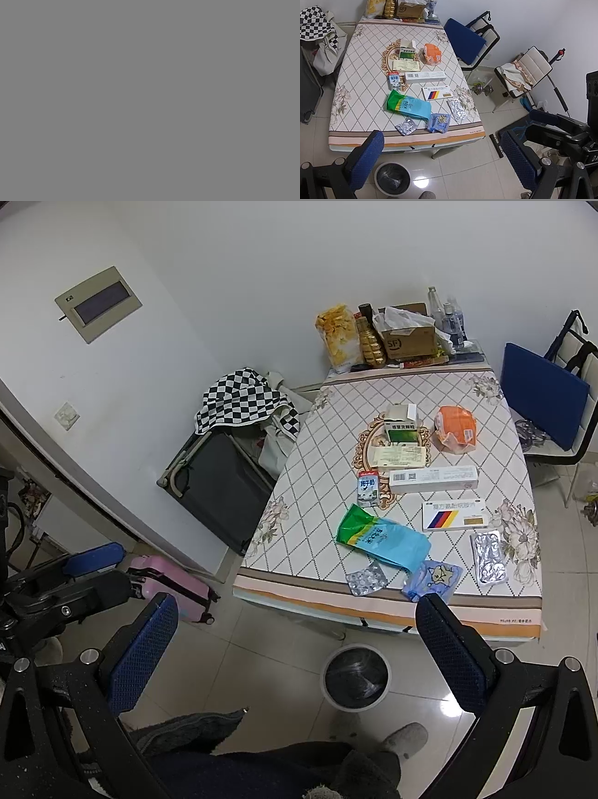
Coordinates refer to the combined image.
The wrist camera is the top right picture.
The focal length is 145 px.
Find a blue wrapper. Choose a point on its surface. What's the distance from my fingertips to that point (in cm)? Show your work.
Where the fingertips would meet: pixel (441, 128), depth ≈ 13.1 cm
Blue wrapper: pixel (438, 122), depth ≈ 62.3 cm
Ahead = object depth − fingertip depth = 62.3 − 13.1 = 49.2 cm
Right of the fingertips ≈ -1.0 cm
Down from the fingertips ≈ 10.2 cm
Total distance = √(ahead² + right² + down²) = √(49.2² + (-1.0)² + 10.2²) = 50.3 cm
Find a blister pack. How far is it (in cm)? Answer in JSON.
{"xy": [406, 127], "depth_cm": 56.4}
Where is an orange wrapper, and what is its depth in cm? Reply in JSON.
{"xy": [433, 53], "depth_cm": 84.8}
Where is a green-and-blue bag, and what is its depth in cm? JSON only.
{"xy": [408, 107], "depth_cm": 59.9}
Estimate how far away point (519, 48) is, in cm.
193.9
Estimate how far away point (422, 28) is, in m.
1.060
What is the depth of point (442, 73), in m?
0.776
